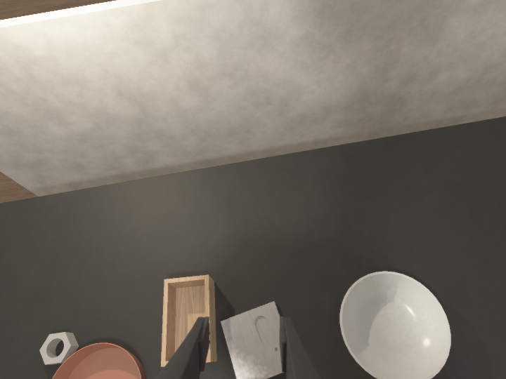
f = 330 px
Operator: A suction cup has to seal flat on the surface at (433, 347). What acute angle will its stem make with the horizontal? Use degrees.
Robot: Approximately 42 deg.
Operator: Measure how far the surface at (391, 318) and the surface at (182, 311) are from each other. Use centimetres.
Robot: Approximately 29.6 cm.
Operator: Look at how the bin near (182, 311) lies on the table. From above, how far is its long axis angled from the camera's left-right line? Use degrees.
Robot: Approximately 85 deg.
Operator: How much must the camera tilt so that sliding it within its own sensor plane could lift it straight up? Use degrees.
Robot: Approximately 63 deg.
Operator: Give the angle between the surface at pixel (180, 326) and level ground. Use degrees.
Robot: Approximately 0 deg.
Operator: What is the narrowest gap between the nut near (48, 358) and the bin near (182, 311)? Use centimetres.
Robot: Approximately 13.6 cm.
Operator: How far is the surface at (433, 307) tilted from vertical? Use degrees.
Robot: Approximately 31 deg.
